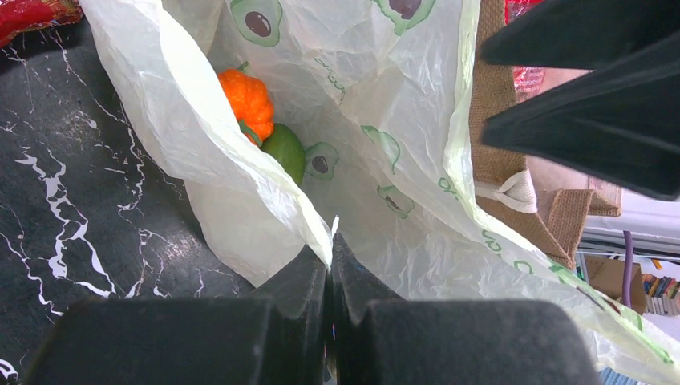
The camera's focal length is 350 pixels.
Tell me how far into the scene the spot at pixel (574, 27) sits, measured from the camera. Answer: 0.188 m
Give me the depth of the spot at pixel (524, 233). Answer: 0.299 m
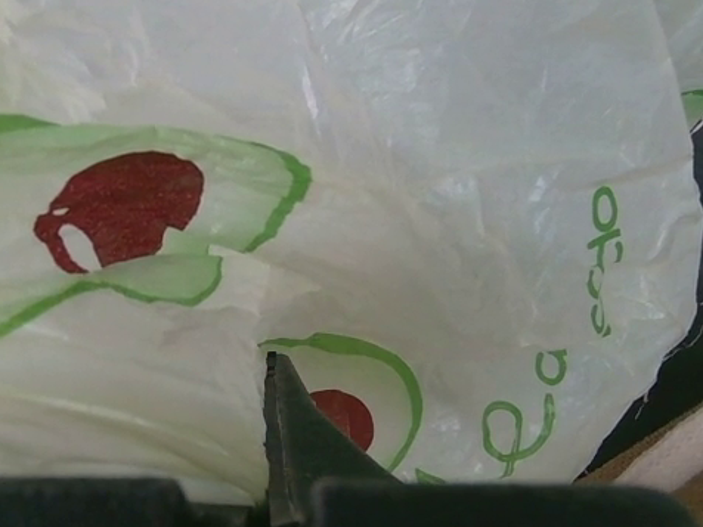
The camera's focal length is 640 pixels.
Tell me how far into the scene the spot at pixel (420, 59) sits, measured from the camera. Answer: 0.192 m
Give me the depth of the spot at pixel (346, 67). Answer: 0.187 m
